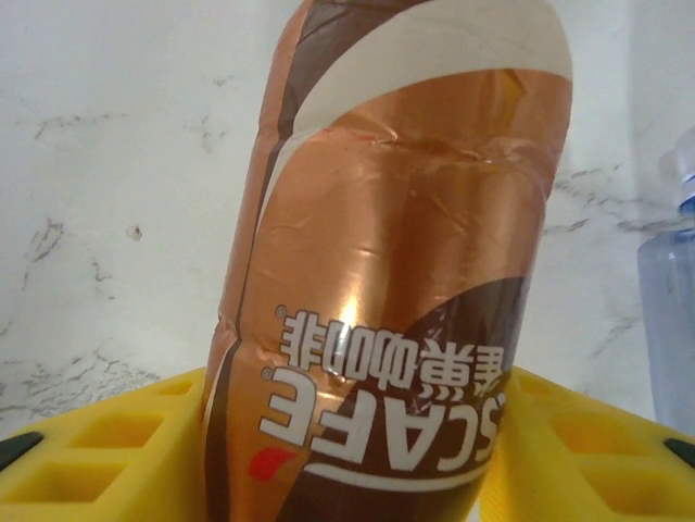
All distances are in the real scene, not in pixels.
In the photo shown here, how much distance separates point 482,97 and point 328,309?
39 mm

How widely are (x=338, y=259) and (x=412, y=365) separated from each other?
1.8 cm

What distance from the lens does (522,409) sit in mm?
73

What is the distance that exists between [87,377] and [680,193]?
0.612 ft

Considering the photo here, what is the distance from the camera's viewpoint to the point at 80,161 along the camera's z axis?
133 millimetres

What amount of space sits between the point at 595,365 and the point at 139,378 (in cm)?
12.9

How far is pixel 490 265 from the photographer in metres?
0.063

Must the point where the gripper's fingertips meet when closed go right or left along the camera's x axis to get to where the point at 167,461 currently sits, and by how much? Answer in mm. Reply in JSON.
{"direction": "left", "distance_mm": 27}

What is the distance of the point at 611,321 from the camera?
123mm

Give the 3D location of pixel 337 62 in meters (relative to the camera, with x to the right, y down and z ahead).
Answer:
(-0.001, -0.030, 0.065)

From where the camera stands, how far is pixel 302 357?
62 mm

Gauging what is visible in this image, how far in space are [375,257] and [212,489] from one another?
0.156 ft

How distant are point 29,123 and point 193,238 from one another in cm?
6.8

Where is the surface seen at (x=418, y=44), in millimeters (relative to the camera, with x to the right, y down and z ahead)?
(11, -32, 62)

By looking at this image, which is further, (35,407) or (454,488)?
(35,407)

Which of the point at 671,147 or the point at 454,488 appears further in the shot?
the point at 671,147

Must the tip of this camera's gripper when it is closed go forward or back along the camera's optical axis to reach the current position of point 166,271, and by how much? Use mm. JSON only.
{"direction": "forward", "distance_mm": 30}

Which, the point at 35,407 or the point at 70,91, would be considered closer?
the point at 35,407

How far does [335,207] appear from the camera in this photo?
0.206 feet

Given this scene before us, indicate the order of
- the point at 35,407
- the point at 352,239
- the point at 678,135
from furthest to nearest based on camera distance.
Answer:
1. the point at 678,135
2. the point at 35,407
3. the point at 352,239

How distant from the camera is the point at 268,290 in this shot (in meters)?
0.066

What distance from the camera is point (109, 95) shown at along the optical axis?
0.452ft

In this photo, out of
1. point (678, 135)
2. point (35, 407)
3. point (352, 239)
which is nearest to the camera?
point (352, 239)

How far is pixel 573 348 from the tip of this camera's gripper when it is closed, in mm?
70

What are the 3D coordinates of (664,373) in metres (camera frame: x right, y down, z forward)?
(0.091, 0.033, 0.120)

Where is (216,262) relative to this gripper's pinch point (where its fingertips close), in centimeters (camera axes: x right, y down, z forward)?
(-3.9, -2.9, 3.1)

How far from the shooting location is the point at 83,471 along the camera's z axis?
0.059m
